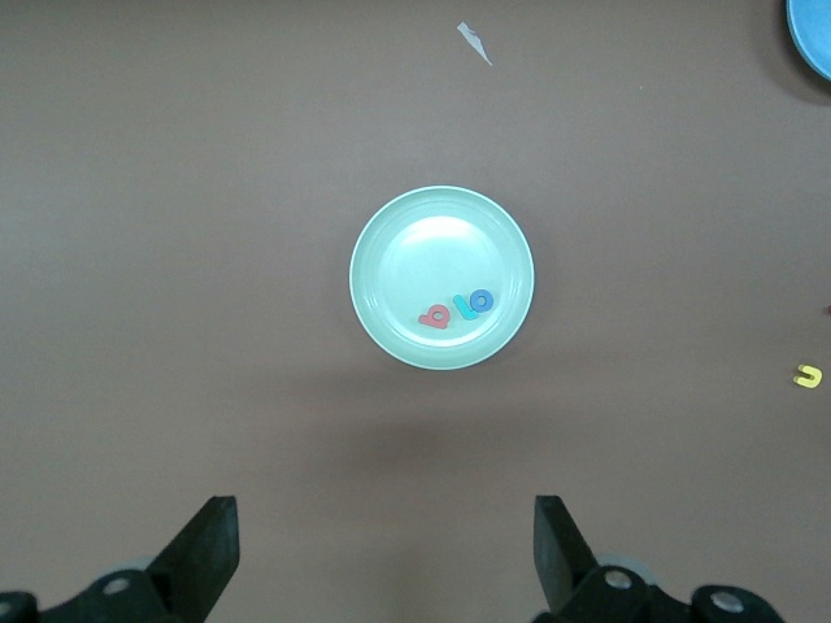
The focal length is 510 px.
Query: To be placed on the paper scrap, does the pale mint-green plate at (439, 247) have to go down or up in the frame?
A. up
B. down
Result: A
Query: Is the pale mint-green plate at (439, 247) skinnier than 41cm?
A. Yes
B. No
Result: A
